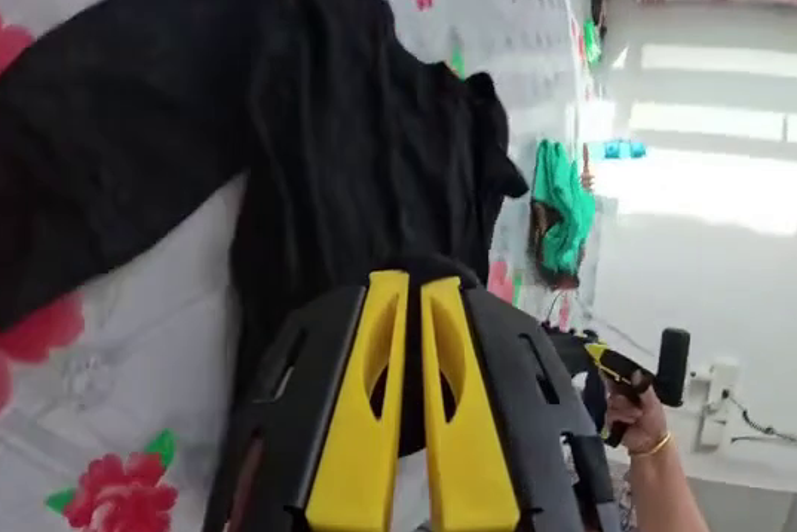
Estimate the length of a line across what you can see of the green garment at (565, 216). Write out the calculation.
Physical span ≈ 34.1 cm
Edges: (554, 141), (575, 274)
Apparent span = √((575 − 554)² + (274 − 141)²) = 135 px
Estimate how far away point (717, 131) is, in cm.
149.8
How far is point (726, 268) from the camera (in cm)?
143.4
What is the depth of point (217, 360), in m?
0.28
